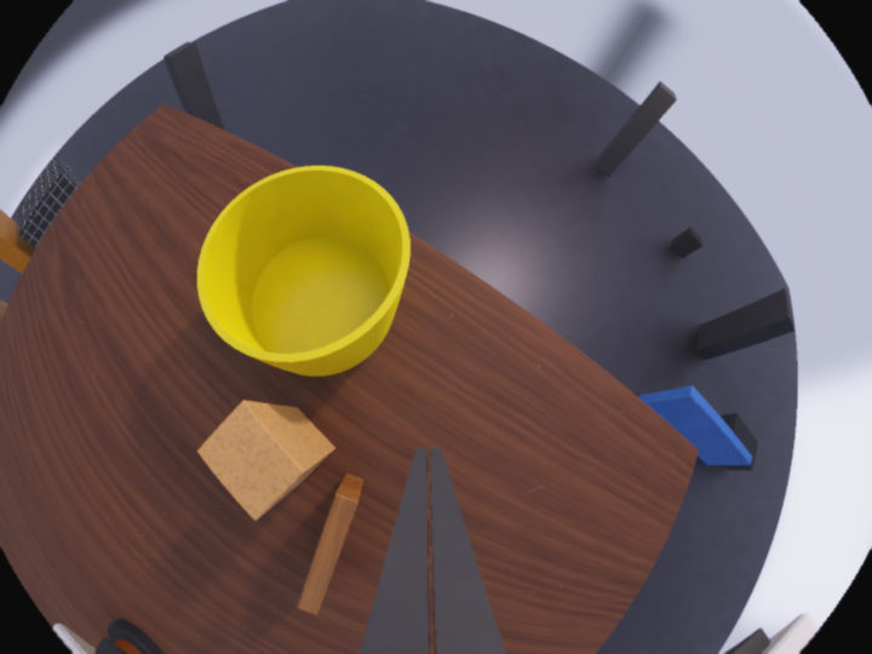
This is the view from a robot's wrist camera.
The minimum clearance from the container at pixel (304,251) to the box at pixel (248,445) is 22 millimetres.
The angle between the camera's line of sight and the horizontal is 70°.
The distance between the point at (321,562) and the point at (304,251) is 236 millimetres.
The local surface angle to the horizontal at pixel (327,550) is 0°.
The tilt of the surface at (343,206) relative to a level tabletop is 88°.
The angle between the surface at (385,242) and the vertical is 3°.
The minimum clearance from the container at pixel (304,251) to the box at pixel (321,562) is 73 millimetres.
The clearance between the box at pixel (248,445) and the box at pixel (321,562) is 19 millimetres.
